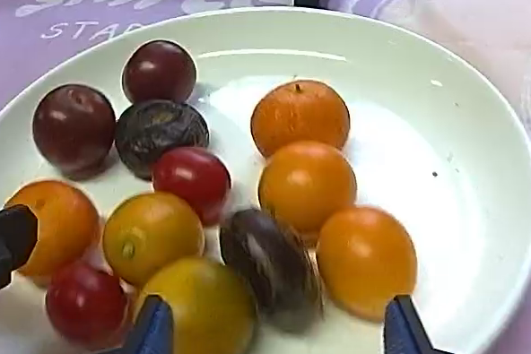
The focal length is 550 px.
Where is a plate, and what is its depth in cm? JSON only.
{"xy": [439, 151], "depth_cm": 25.3}
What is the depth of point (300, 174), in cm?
20.5
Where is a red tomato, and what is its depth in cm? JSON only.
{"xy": [189, 171], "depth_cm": 22.0}
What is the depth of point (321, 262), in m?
0.191
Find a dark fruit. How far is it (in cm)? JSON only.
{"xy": [75, 123], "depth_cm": 24.2}
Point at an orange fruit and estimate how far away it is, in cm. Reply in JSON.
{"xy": [300, 111], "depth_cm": 23.5}
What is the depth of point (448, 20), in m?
0.337
